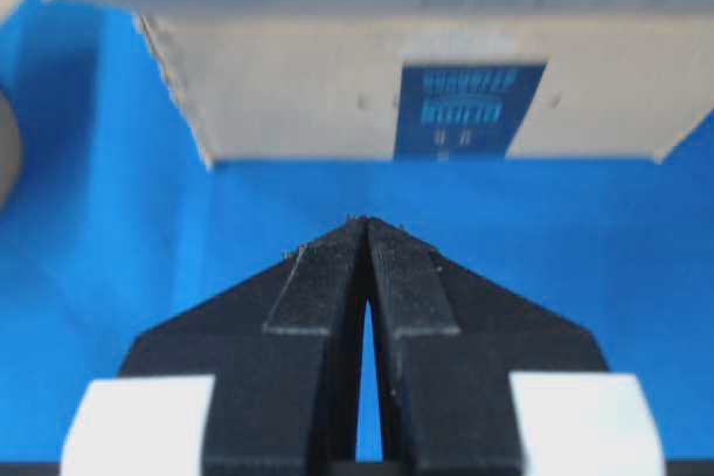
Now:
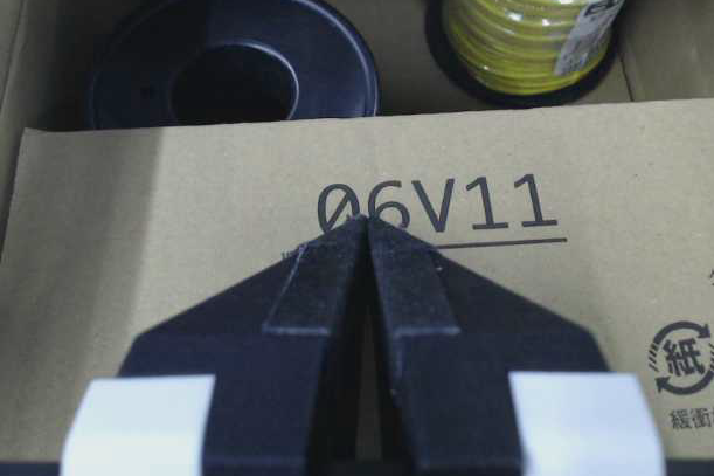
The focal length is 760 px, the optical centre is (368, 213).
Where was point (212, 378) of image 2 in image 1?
on the gripper
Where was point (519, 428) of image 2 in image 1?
on the gripper
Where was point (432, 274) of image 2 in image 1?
on the gripper
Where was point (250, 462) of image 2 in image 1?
on the gripper
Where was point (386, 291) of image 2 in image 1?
on the gripper
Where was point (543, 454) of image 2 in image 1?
on the gripper
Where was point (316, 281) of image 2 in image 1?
on the gripper
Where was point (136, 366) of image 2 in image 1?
on the gripper
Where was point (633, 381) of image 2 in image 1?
on the gripper
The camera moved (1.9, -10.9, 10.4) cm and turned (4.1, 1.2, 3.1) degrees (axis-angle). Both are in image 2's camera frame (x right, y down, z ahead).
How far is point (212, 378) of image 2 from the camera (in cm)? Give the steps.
Match in image 1: it moves with the camera, so can't triangulate
Depth ≈ 8.5 cm
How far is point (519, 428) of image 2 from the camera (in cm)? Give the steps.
Match in image 1: it moves with the camera, so can't triangulate
Depth ≈ 7.9 cm
